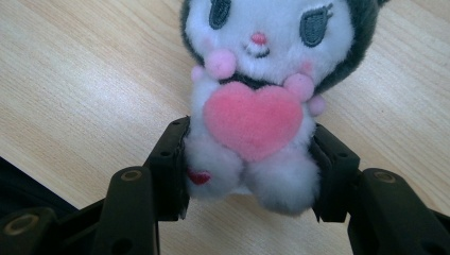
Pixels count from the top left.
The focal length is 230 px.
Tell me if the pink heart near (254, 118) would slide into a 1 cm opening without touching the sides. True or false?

False.

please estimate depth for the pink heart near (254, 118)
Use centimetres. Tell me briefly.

Roughly 6.3 cm from the viewpoint.

